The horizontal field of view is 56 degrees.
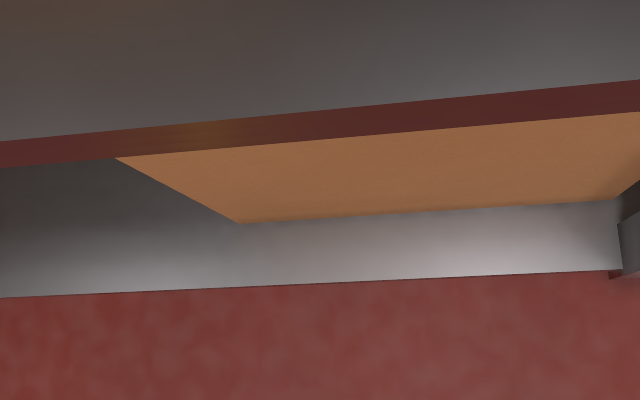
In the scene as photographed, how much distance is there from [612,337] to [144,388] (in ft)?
2.717

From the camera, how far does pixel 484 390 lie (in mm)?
1020

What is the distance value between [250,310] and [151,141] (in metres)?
0.897

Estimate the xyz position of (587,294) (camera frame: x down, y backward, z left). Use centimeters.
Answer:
(15.9, -102.0, -44.9)

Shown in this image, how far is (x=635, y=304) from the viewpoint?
1.003 m

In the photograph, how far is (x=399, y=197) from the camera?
899 millimetres

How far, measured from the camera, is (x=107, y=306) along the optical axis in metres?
1.178

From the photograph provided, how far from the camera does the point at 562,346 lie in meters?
1.011

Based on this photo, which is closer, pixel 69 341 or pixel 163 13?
pixel 163 13

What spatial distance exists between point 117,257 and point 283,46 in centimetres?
95.0

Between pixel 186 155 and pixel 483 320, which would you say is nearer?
pixel 186 155

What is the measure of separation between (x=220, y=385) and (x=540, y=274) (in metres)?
0.594

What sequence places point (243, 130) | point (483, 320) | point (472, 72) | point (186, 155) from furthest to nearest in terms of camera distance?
point (483, 320)
point (186, 155)
point (243, 130)
point (472, 72)

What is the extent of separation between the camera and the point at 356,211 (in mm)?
994

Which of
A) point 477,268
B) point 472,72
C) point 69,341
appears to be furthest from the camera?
point 69,341

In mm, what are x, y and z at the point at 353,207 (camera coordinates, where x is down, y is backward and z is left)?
(12, -961, -53)

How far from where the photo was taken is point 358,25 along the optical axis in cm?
23.2

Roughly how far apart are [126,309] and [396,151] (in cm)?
72.9

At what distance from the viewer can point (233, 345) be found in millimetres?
1116

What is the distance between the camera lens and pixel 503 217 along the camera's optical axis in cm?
98.9

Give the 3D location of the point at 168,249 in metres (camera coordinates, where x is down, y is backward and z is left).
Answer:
(0.089, -1.087, 0.271)

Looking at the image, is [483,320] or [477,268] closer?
[477,268]

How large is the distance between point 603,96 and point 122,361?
3.602ft
